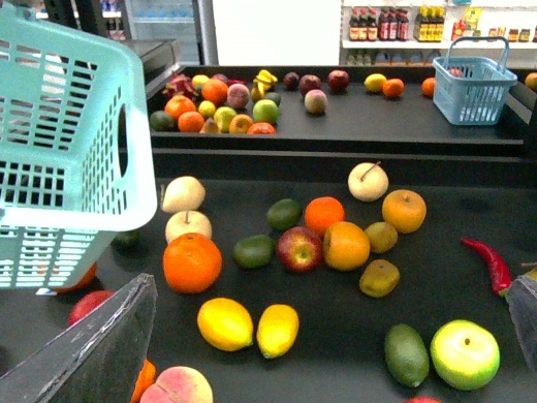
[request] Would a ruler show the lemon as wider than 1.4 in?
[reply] yes
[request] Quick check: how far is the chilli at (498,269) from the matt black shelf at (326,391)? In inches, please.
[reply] 15.1
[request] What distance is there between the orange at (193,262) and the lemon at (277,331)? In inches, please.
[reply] 7.1
